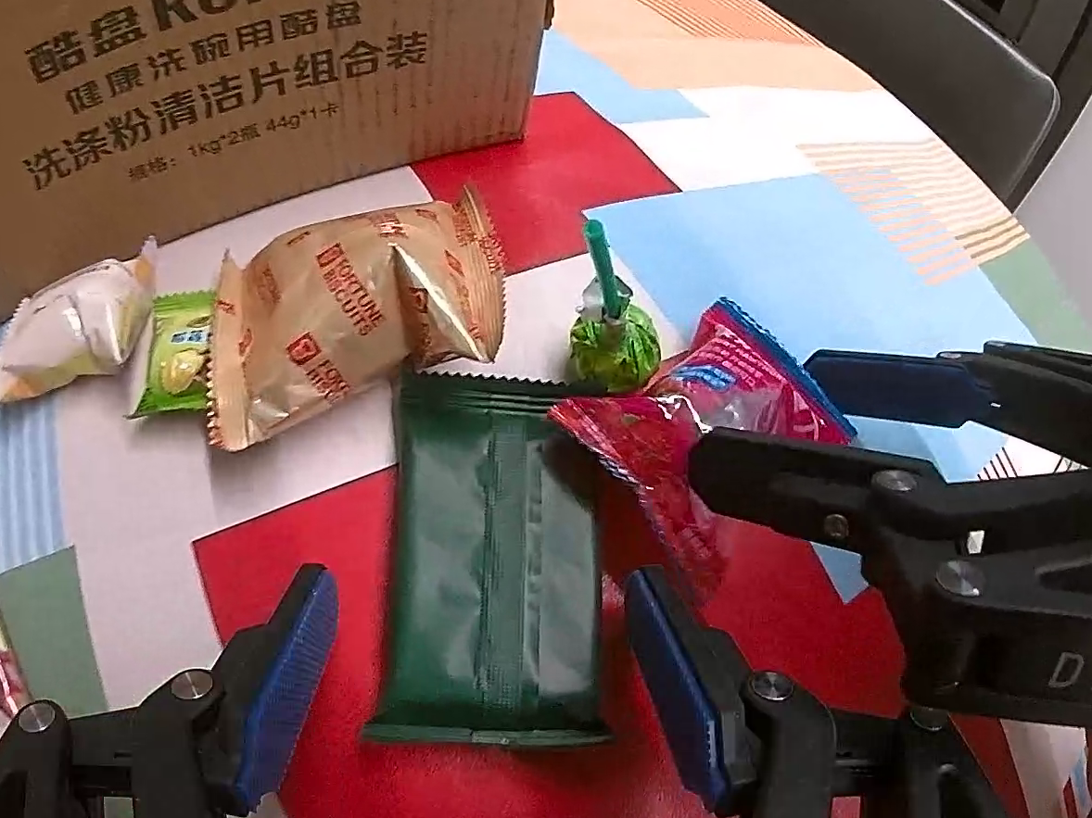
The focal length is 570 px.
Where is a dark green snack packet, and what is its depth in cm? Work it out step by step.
Pixel: (495, 579)
Endpoints: (393, 557), (598, 565)
Size in the image = sqrt((598 - 393)^2 + (565 - 557)^2) = 205 px
Physical size ≈ 4.6 cm
Depth = focal length * physical size / size in the image = 570 * 4.6 / 205 = 12.8 cm
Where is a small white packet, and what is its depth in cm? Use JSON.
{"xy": [82, 324], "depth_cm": 13.1}
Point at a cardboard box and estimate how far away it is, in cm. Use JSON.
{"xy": [211, 10], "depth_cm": 11.1}
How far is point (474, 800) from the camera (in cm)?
10.7
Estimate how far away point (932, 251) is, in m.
0.212
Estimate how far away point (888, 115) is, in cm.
28.6
